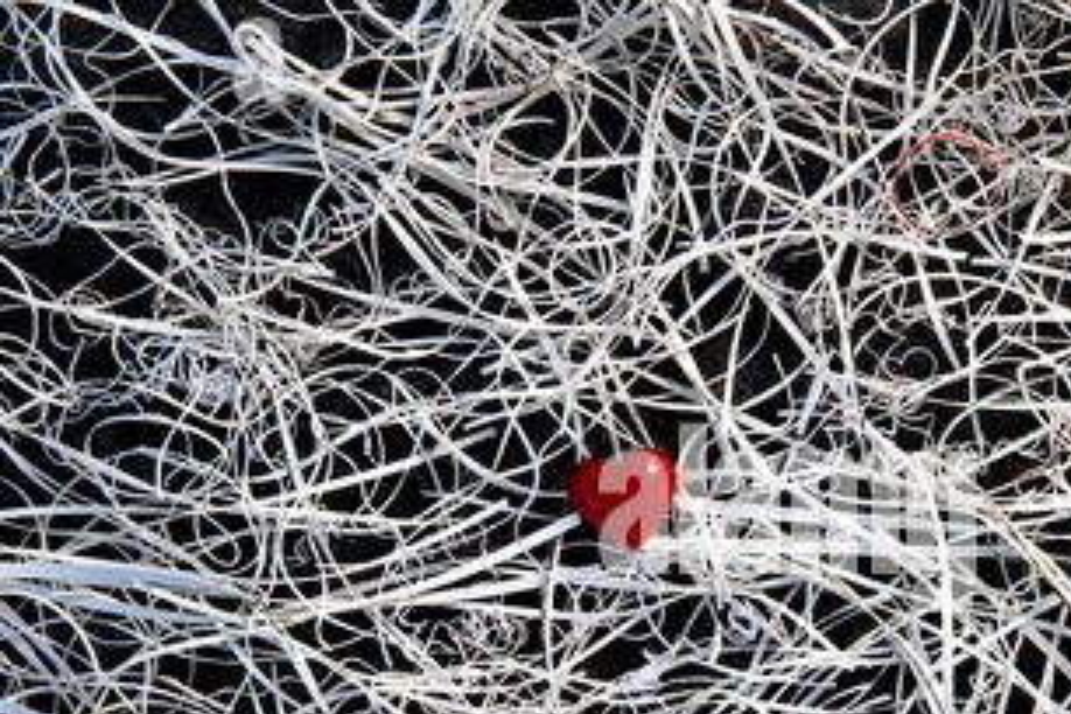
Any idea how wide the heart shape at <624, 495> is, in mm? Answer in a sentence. The heart shape at <624, 495> measures 21 millimeters across.
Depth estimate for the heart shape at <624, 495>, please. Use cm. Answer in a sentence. The range from the camera to the heart shape at <624, 495> is 34.8 centimeters.
